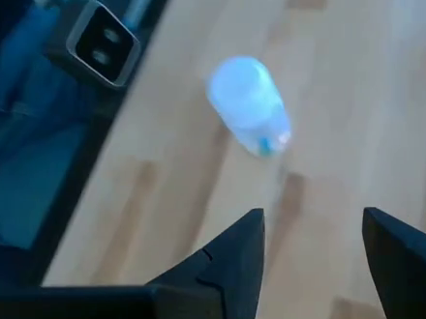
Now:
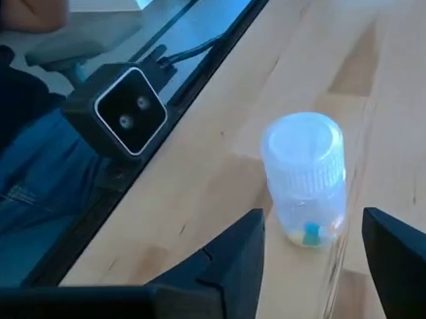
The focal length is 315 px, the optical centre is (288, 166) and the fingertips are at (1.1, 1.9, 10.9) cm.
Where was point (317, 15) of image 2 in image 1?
out of view
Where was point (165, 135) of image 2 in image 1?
[137, 60]
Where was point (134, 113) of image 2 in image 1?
[105, 47]
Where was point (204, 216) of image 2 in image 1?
[184, 135]
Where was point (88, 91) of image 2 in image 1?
[62, 33]
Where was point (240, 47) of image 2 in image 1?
out of view
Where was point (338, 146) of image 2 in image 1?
[269, 85]
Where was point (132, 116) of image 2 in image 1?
[104, 50]
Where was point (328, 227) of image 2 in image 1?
[277, 142]
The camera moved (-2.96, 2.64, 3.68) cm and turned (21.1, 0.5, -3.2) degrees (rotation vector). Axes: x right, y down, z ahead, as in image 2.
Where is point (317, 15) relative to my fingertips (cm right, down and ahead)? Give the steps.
Match in image 1: out of view, so can't triangulate
Estimated depth ≈ 31.4 cm
Right of the camera = (x − centre x) × depth / focal length = (317 − 288) × 31.4 / 315 = 2.9 cm
Down from the camera = (y − centre y) × depth / focal length = (15 − 166) × 31.4 / 315 = -15.1 cm
From the fingertips = (right, down, depth) − fingertips = (2.9, -15.1, 31.4) − (1.1, 1.9, 10.9) = (1.8, -17.0, 20.5) cm
Would the fingertips close on that exact spot? no
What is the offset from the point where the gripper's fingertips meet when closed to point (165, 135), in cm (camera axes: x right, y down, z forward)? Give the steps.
Match in image 1: (137, 60)
Lens distortion: small
Corrected for the turn = (137, 60) rotated by (-21.1, -0.5, 3.2) degrees = (145, 172)
Disparity in y = 172 − 135 = 37 px
Pixels from centre = 172 − 166 = 6 px
Depth = (focal length × move down − pixels from centre × move ahead) / disparity = (315 × 2.64 − 6 × 3.68) / 37 = (831.6 − 22.08) / 37 = 809.52 / 37 = 21.9 cm
Right of the camera ≈ -8.7 cm
Down from the camera ≈ -2.1 cm
From the fingertips = (right, down, depth) − fingertips = (-8.7, -2.1, 21.9) − (1.1, 1.9, 10.9) = (-9.8, -4.0, 11.0) cm
Would the fingertips close on that exact spot? no
